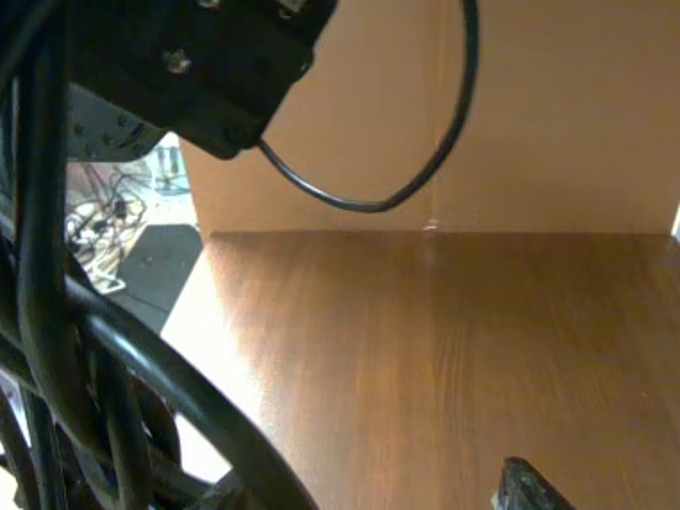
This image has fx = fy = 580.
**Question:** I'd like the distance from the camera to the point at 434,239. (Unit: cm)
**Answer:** 97.2

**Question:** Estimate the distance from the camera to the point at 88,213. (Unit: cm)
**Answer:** 269.0

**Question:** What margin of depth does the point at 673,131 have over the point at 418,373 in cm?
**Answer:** 12.2

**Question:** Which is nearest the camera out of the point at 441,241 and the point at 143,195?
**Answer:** point at 441,241

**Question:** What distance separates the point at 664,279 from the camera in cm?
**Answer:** 85.1

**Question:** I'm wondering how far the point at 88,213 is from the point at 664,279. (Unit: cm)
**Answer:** 245.8

